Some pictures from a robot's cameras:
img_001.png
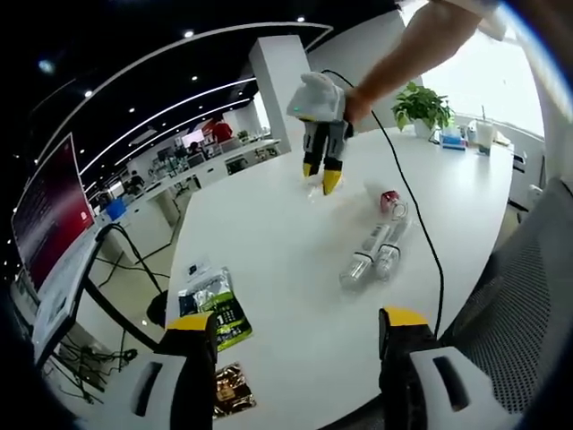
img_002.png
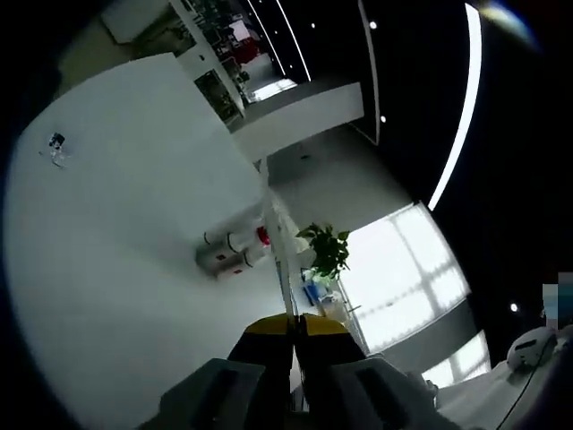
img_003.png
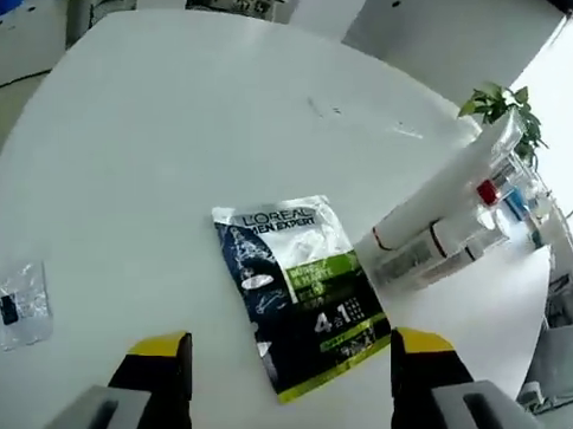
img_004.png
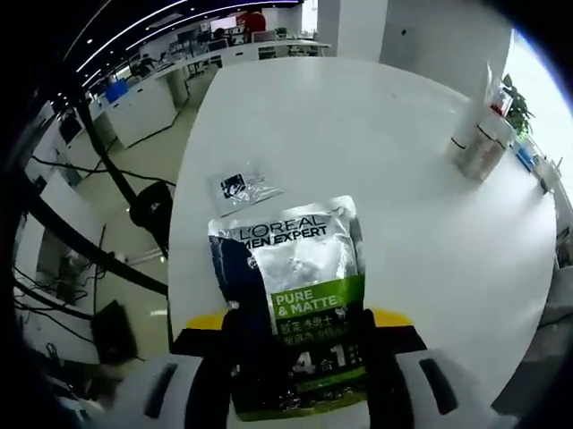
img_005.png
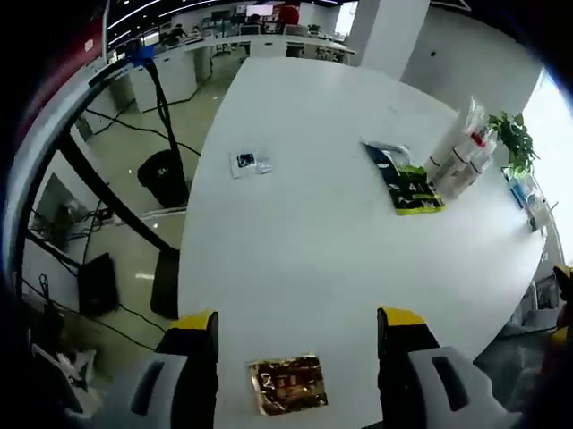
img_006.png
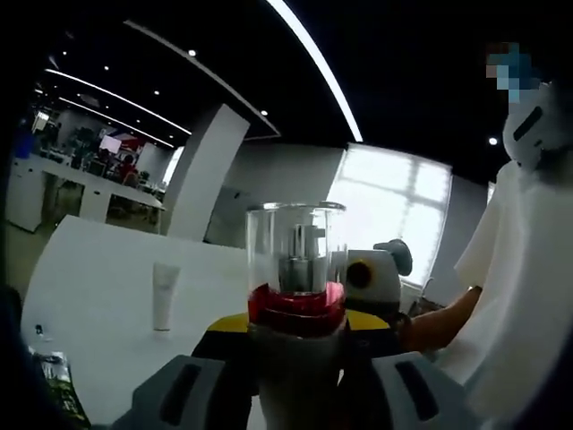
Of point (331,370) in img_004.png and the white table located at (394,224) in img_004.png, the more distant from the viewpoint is the white table located at (394,224) in img_004.png.
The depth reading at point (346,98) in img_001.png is 25.7 cm.
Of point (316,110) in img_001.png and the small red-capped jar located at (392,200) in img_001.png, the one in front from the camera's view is point (316,110) in img_001.png.
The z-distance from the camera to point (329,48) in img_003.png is 64.8 cm.
